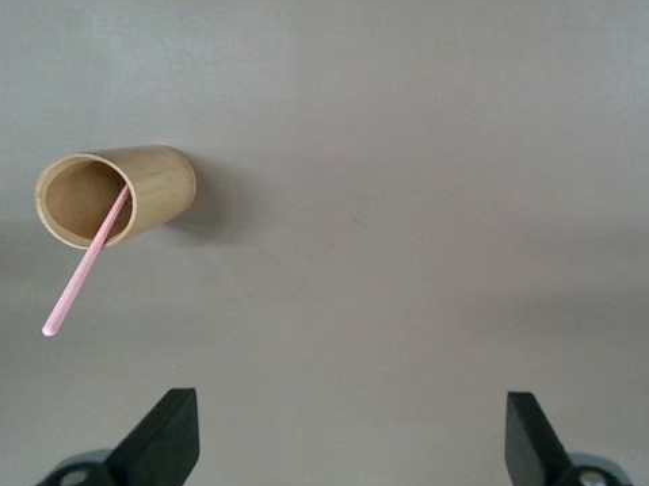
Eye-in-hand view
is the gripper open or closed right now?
It's open.
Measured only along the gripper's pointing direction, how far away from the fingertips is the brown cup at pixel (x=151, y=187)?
29.1 centimetres
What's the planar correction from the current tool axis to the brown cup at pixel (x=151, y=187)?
19.2 centimetres left; 4.9 centimetres up
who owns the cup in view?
I can't tell who owns the cup from a photo.
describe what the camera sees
A light brown, wood-look cup with a thin pink stick in it is on a plain grey surface, with two dark gripper fingers at the bottom edge.
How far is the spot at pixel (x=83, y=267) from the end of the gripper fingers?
32.7 centimetres
